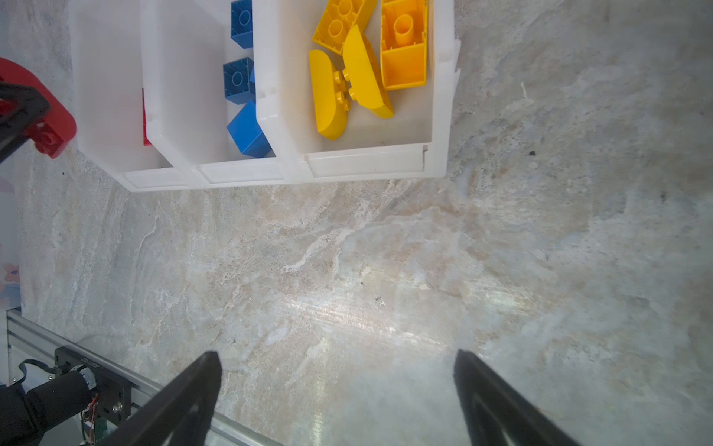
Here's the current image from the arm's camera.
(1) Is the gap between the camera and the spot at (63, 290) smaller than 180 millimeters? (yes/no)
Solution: No.
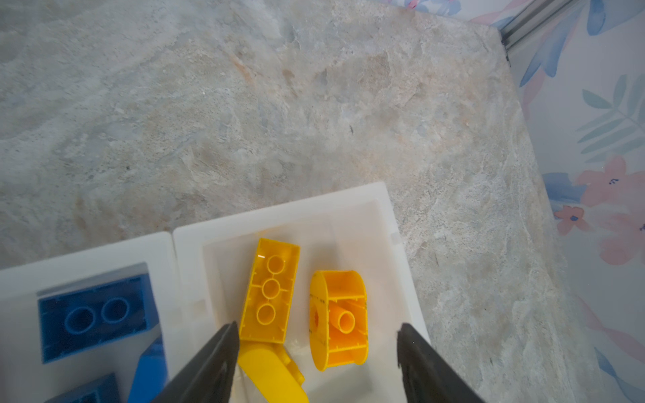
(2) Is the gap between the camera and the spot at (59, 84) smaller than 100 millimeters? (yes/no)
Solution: No.
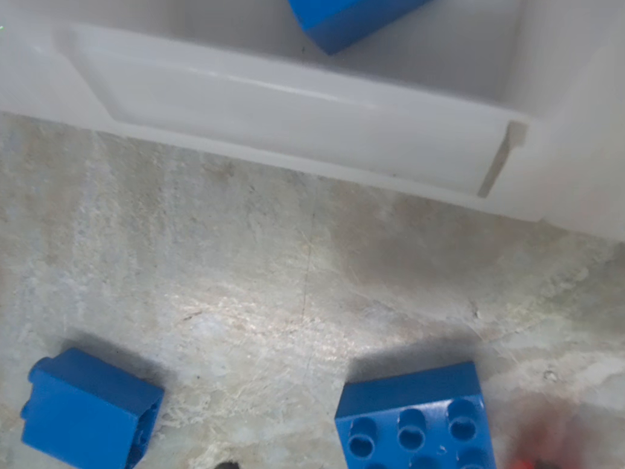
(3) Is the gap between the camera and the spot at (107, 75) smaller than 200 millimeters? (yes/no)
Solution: Yes.
